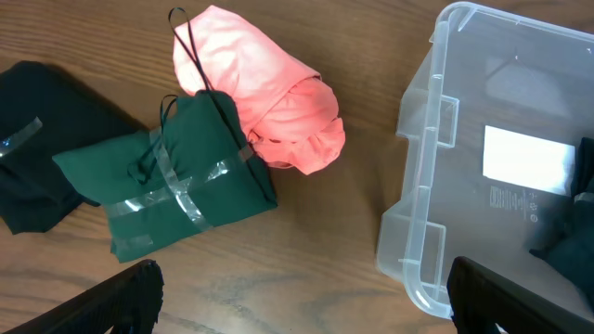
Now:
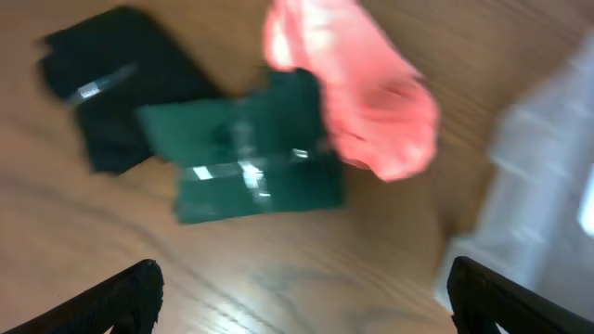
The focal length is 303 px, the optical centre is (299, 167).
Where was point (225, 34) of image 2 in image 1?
[135, 72]
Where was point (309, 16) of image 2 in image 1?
[205, 41]
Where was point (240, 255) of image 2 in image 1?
[189, 278]
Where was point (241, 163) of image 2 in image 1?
[172, 187]
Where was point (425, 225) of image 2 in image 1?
[357, 207]
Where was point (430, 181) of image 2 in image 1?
[352, 166]
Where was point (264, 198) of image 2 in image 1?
[199, 216]
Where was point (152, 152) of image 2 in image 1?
[80, 198]
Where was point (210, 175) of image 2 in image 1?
[140, 206]
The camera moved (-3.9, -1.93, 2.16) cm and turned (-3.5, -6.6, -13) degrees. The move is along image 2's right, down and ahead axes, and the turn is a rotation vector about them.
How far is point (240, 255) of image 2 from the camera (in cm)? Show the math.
In image 1: (189, 278)
Lens distortion: small
Corrected for the turn = (189, 278) rotated by (3.5, 6.6, 13) degrees = (210, 232)
Shift in x = 210 − 240 = -30 px
Pixels from centre = 210 − 299 = -89 px
Depth = (focal length × move right − pixels from centre × move ahead) ÷ shift = (303 × (-3.9) − (-89) × 2.16) ÷ (-30) = (-1181.7 − (-192.24)) ÷ (-30) = -989.46 ÷ (-30) = 33.0 cm
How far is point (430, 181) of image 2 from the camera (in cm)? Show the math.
In image 1: (352, 166)
Lens distortion: small
Corrected for the turn = (352, 166) rotated by (3.5, 6.6, 13) degrees = (390, 164)
Shift in x = 390 − 430 = -40 px
Pixels from centre = 390 − 299 = 91 px
Depth = (focal length × move right − pixels from centre × move ahead) ÷ shift = (303 × (-3.9) − 91 × 2.16) ÷ (-40) = (-1181.7 − 196.56) ÷ (-40) = -1378.26 ÷ (-40) = 34.5 cm
